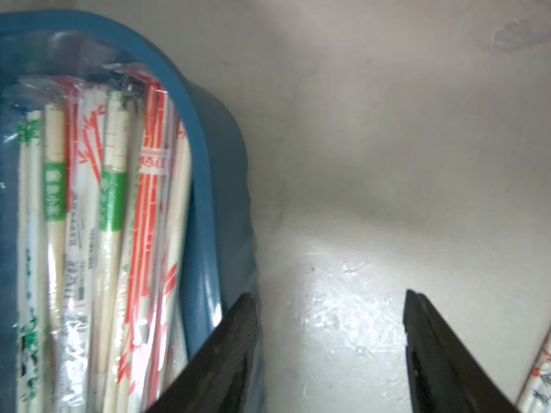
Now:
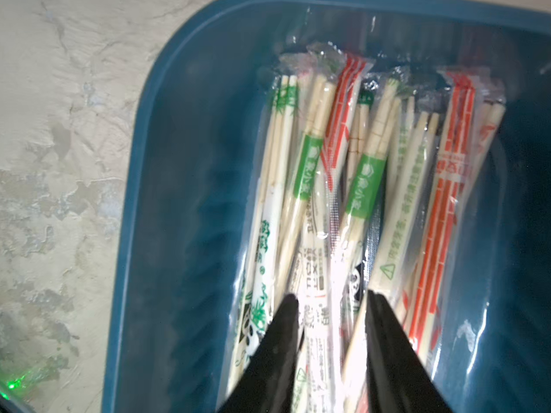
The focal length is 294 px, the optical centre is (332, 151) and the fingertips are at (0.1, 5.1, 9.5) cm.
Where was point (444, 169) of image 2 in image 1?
[143, 164]
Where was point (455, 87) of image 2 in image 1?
[146, 85]
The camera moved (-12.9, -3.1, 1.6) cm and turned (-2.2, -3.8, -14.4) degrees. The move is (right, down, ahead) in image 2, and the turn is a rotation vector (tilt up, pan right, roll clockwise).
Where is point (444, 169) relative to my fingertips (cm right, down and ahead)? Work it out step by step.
Match in image 1: (143, 164)
Lens distortion: small
Corrected for the turn = (143, 164) rotated by (2.2, 3.8, 14.4) degrees = (173, 109)
Disparity in x = 173 − 444 = -271 px
Pixels from centre = 173 − 332 = -159 px
Depth = (focal length × move right − pixels from centre × move ahead) ÷ disparity = (294 × (-12.9) − (-159) × 1.6) ÷ (-271) = (-3792.6 − (-254.4)) ÷ (-271) = -3538.2 ÷ (-271) = 13.1 cm
Right of the camera = (x − centre x) × depth ÷ focal length = (444 − 332) × 13.1 ÷ 294 = 5.0 cm
Down from the camera = (y − centre y) × depth ÷ focal length = (169 − 151) × 13.1 ÷ 294 = 0.8 cm
From the fingertips = (right, down, depth) − fingertips = (5.0, 0.8, 13.1) − (0.1, 5.1, 9.5) = (4.9, -4.3, 3.6) cm
Between the fingers? no
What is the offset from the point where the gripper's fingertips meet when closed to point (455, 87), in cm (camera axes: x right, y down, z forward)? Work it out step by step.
Match in image 1: (146, 85)
Lens distortion: small
Corrected for the turn = (146, 85) rotated by (2.2, 3.8, 14.4) degrees = (193, 35)
Disparity in x = 193 − 455 = -262 px
Pixels from centre = 193 − 332 = -139 px
Depth = (focal length × move right − pixels from centre × move ahead) ÷ disparity = (294 × (-12.9) − (-139) × 1.6) ÷ (-262) = (-3792.6 − (-222.4)) ÷ (-262) = -3570.2 ÷ (-262) = 13.6 cm
Right of the camera ≈ 5.7 cm
Down from the camera ≈ -2.8 cm
From the fingertips = (right, down, depth) − fingertips = (5.7, -2.8, 13.6) − (0.1, 5.1, 9.5) = (5.6, -7.9, 4.1) cm
Between the fingers? no
